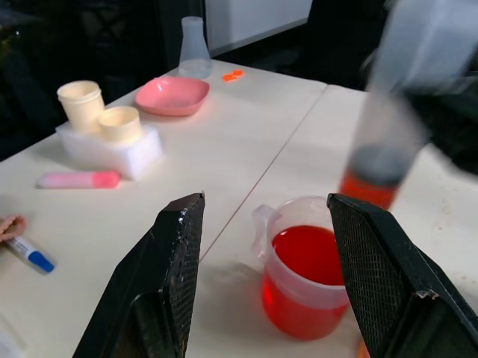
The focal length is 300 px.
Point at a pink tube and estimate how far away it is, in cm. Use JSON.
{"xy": [78, 180], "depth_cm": 46.4}
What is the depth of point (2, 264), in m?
0.362
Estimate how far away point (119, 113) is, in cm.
45.9
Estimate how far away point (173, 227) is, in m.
0.073
